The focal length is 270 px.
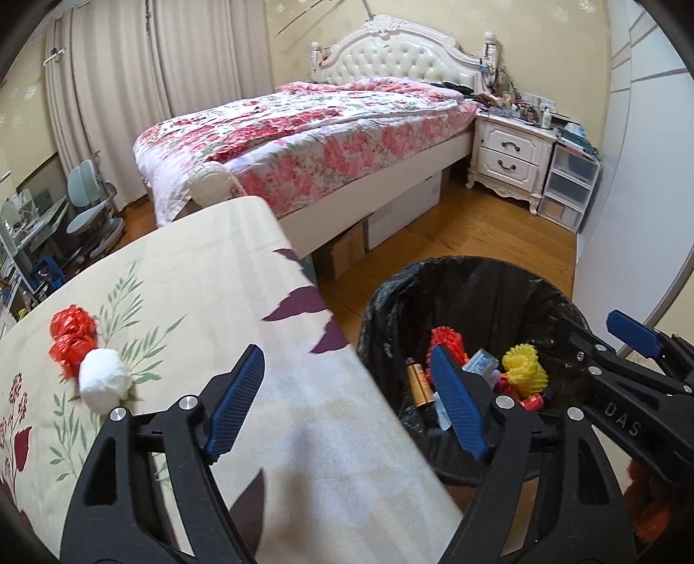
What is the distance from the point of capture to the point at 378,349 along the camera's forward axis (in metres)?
0.26

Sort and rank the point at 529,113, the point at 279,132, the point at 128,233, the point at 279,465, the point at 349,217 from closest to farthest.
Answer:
1. the point at 279,465
2. the point at 279,132
3. the point at 349,217
4. the point at 529,113
5. the point at 128,233

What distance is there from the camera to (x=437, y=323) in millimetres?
338

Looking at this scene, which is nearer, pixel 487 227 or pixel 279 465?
pixel 279 465

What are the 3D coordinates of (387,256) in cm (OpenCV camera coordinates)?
(18.3, -11.0, 121.8)

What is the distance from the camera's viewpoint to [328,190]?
0.79m

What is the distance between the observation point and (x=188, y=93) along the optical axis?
1.87 metres

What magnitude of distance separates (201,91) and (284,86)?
971mm

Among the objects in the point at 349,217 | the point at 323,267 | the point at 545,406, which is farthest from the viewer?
the point at 323,267

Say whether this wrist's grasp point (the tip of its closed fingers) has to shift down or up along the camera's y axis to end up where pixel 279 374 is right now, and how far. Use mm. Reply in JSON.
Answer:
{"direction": "down", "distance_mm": 23}

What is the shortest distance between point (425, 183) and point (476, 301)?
115.1 cm

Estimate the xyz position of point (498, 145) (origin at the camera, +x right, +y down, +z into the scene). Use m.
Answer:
(0.949, -0.850, 1.345)

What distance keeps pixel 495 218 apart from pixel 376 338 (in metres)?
1.50

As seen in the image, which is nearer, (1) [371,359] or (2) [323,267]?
(1) [371,359]

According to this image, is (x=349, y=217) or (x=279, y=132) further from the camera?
(x=349, y=217)

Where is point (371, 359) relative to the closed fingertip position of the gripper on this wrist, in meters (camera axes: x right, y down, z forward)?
(0.022, 0.039, 0.112)

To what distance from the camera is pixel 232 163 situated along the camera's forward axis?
54.4 centimetres

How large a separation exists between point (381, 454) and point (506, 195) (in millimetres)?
1872

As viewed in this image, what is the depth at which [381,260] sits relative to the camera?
1198 millimetres

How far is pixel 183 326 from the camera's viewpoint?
18.1cm

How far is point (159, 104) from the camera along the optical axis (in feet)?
5.58

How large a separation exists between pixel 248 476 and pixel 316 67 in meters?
3.24

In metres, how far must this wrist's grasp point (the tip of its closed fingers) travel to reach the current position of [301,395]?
0.04

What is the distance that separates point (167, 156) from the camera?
678 mm

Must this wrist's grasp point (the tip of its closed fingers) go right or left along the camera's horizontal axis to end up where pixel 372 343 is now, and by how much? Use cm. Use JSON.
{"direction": "right", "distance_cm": 2.4}

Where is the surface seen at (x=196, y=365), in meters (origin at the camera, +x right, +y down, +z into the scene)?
(-0.104, 0.058, 0.157)

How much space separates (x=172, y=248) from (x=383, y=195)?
0.90 metres
